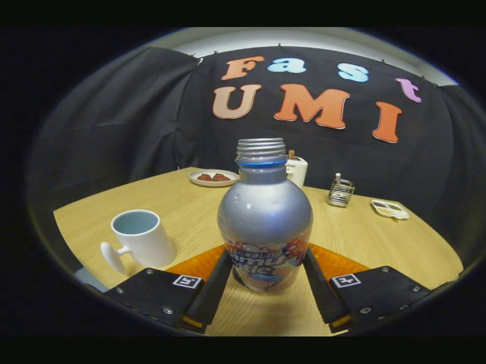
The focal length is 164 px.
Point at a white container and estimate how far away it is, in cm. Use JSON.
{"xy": [297, 169], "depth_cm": 53.8}
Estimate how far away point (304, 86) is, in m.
0.66
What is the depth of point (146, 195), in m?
0.44
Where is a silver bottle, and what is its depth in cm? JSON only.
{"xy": [264, 212], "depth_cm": 9.1}
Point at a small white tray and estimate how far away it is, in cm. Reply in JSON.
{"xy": [390, 208], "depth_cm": 48.7}
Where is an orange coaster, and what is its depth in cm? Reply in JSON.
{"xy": [340, 262], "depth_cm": 10.0}
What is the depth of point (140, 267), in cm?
15.4
